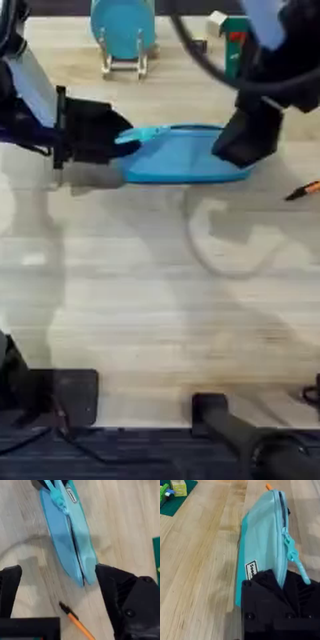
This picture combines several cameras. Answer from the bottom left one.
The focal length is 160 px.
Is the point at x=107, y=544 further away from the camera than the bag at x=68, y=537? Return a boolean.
true
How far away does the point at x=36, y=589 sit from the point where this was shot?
381 millimeters
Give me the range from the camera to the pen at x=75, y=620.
408 millimeters
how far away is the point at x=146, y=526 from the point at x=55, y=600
282 millimeters
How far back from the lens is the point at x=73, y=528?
280 millimeters
